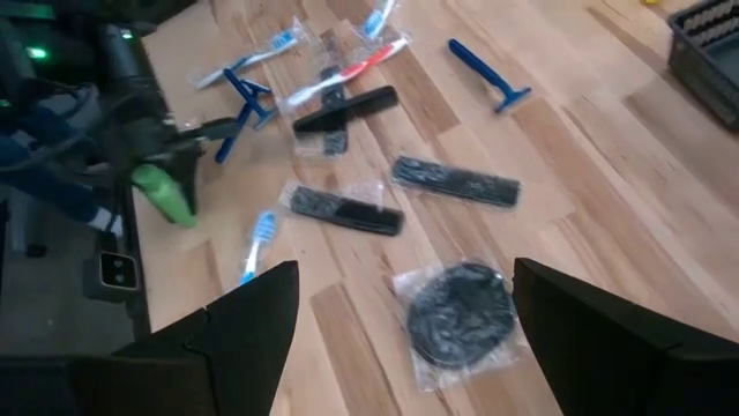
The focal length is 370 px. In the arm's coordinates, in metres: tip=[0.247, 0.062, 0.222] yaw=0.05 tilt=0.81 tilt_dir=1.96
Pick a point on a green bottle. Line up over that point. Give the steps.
Green bottle: at (152, 179)
Spot straight below the gripper: (479, 330)
Gap right in the picture ~ -0.303 m
Gap up in the picture ~ 0.144 m
Picture right, in the arm's axes = (cos(yaw), sin(yaw)) = (cos(0.05), sin(0.05)) = (0.999, 0.050)
Picture up, in the arm's axes = (-sin(yaw), cos(yaw)) = (-0.050, 0.999)
Move = gap right * picture right + gap up * picture up = -0.303 * (0.999, 0.050) + 0.144 * (-0.050, 0.999) = (-0.310, 0.129) m
Goal = tip + move = (0.247, 0.062) + (-0.310, 0.129) = (-0.063, 0.191) m
Length of the move = sqrt((-0.310)**2 + 0.129**2) = 0.336 m
Lined up already (within 0.02 m)? 0.336 >= 0.02, so no
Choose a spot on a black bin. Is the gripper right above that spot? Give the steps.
Black bin: at (714, 82)
Spot straight below the gripper: (479, 330)
Gap right in the picture ~ 0.208 m
Gap up in the picture ~ 0.188 m
Picture right, in the arm's axes = (cos(yaw), sin(yaw)) = (cos(0.05), sin(0.05)) = (0.999, 0.050)
Picture up, in the arm's axes = (-sin(yaw), cos(yaw)) = (-0.050, 0.999)
Move = gap right * picture right + gap up * picture up = 0.208 * (0.999, 0.050) + 0.188 * (-0.050, 0.999) = (0.198, 0.198) m
Goal = tip + move = (0.247, 0.062) + (0.198, 0.198) = (0.445, 0.260) m
Length of the move = sqrt(0.198**2 + 0.198**2) = 0.280 m
Lined up (within 0.02 m)? 0.280 >= 0.02, so no
